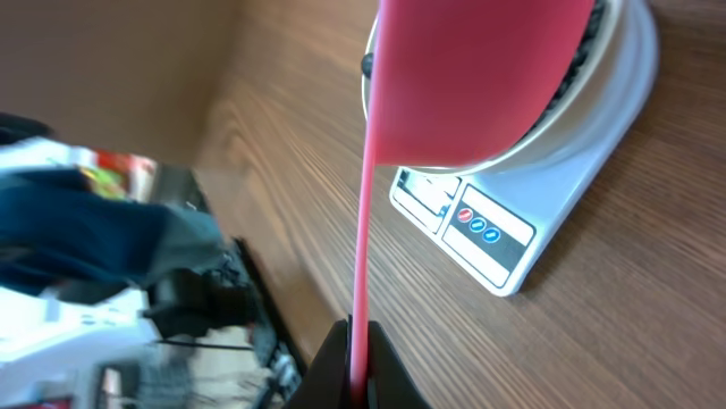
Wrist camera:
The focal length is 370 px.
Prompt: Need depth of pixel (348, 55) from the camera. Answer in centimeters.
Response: 47.6 centimeters

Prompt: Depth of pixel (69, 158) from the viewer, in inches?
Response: 81.2 inches

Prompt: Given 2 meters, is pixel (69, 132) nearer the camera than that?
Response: Yep

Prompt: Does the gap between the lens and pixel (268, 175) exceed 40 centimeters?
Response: Yep

